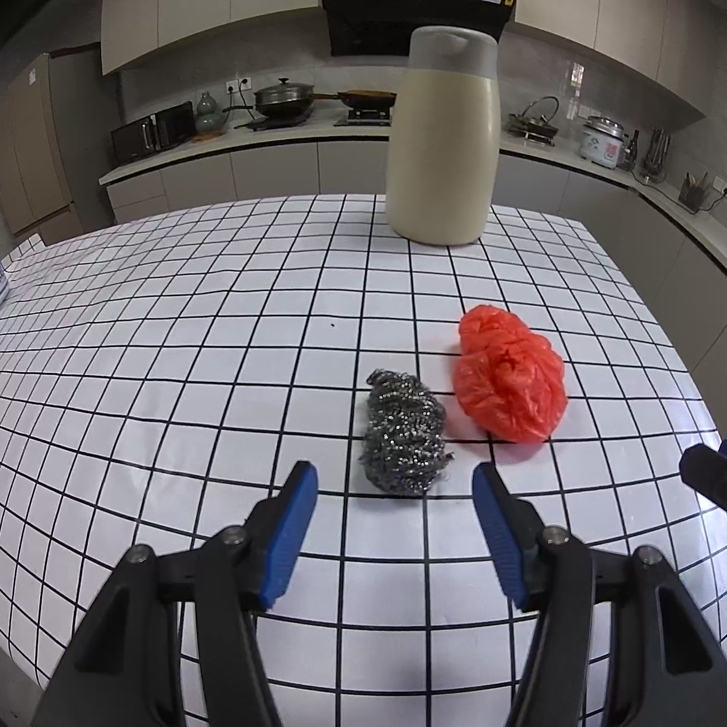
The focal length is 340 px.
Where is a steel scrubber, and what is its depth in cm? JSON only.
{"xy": [404, 434], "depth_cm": 17.8}
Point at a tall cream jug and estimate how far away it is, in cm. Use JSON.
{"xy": [443, 140], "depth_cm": 28.0}
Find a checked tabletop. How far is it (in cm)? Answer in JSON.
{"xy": [178, 364], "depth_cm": 24.7}
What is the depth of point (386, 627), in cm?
14.3
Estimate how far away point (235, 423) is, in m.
0.217
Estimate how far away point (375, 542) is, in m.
0.173
